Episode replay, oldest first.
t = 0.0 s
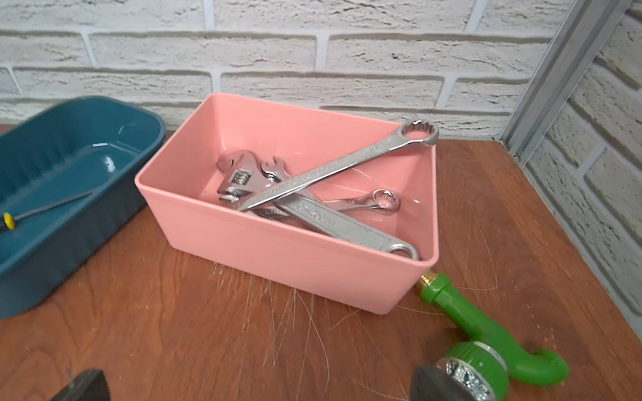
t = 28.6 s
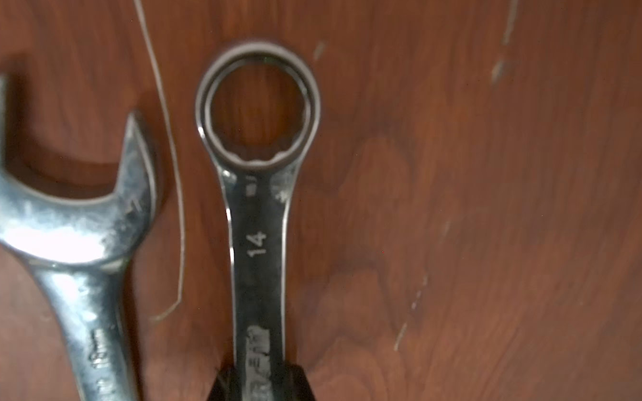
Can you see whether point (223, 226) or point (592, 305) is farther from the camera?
point (592, 305)

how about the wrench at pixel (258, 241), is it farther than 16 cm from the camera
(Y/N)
N

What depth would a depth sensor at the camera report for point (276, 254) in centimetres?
7.1 cm

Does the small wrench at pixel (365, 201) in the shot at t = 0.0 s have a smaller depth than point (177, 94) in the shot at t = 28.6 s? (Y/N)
N

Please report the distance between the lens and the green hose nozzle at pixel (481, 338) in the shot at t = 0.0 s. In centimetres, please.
26.1 cm

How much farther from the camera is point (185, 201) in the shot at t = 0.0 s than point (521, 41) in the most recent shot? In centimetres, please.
16.4 cm

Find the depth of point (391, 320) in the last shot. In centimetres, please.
9.6 cm

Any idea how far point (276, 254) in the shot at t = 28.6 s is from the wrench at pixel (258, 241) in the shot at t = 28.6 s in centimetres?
0.5 cm

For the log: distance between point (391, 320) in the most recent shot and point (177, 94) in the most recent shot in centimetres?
7.9 cm

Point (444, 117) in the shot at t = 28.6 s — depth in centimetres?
7.5 cm

